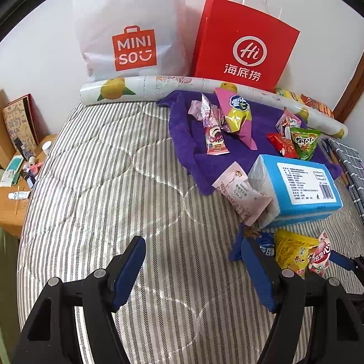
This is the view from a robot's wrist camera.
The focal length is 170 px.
### Which of the grey striped quilted mattress at (107, 196) and the point at (277, 80) is at the front, depth-wise?
The grey striped quilted mattress at (107, 196).

### Which of the point at (114, 303) and the point at (293, 181) is at the front, depth-wise?
The point at (114, 303).

### Which of the point at (299, 90) and the point at (249, 284) is at the front, depth-wise?
The point at (249, 284).

### Work out how far the point at (51, 203) is from the camera's viewpoint. In cm, please.
19.6 cm.

### What is the distance between the camera and the point at (129, 199), in cm?
21.7 cm.

### Checking: how far is the point at (129, 199) from the grey striped quilted mattress at (107, 196), in cm?
3.3 cm.

### How far is the point at (293, 181) to the point at (277, 80), in cm?
33.6 cm.

